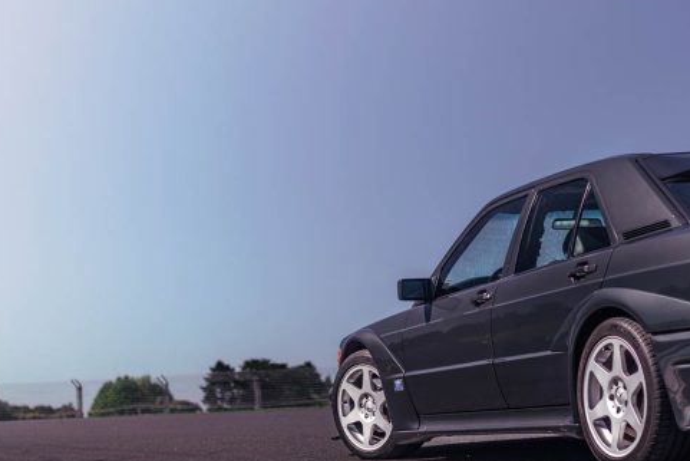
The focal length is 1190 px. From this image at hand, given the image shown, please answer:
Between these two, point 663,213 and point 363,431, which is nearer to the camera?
point 663,213

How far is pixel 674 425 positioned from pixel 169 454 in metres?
4.41

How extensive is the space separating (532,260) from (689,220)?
1361 millimetres

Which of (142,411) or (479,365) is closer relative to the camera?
(479,365)

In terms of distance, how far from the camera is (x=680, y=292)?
198 inches

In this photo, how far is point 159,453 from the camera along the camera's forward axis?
28.8ft

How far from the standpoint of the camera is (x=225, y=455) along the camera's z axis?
26.6 feet

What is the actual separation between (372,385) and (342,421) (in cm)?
44

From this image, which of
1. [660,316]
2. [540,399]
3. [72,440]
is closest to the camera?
[660,316]

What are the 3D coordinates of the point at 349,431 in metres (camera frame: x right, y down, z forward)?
(0.03, 1.36, 8.07)

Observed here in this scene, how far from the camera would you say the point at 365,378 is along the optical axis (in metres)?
7.98

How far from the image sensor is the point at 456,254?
286 inches

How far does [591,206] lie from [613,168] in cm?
26

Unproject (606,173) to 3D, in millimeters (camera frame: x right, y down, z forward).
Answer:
(1305, -289, 5847)

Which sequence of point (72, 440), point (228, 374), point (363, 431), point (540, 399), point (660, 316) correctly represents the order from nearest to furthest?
point (660, 316) < point (540, 399) < point (363, 431) < point (72, 440) < point (228, 374)

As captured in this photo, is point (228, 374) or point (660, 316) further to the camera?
point (228, 374)

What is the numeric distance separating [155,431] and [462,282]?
334 inches

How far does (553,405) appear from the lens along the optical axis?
588 centimetres

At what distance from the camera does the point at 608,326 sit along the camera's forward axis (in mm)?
5401

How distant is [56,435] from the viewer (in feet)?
48.6

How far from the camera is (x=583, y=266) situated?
5.70 m

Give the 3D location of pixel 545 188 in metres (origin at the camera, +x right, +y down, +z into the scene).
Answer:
(1.10, -0.23, 6.44)

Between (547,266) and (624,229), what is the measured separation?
64 cm
